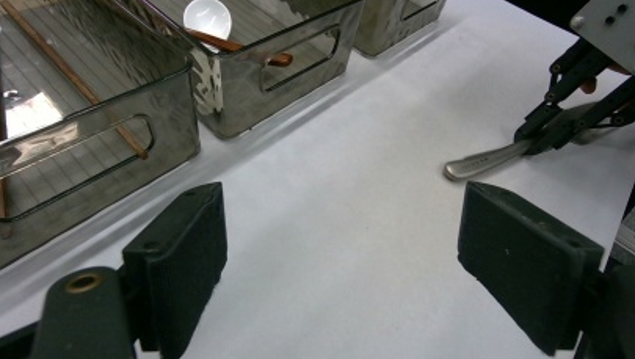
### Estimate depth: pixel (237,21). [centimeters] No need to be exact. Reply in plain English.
Pixel (237,21) is at a depth of 35 centimeters.

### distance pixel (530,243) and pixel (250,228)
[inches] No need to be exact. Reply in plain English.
The real-world distance between pixel (530,243) and pixel (250,228) is approximately 7 inches.

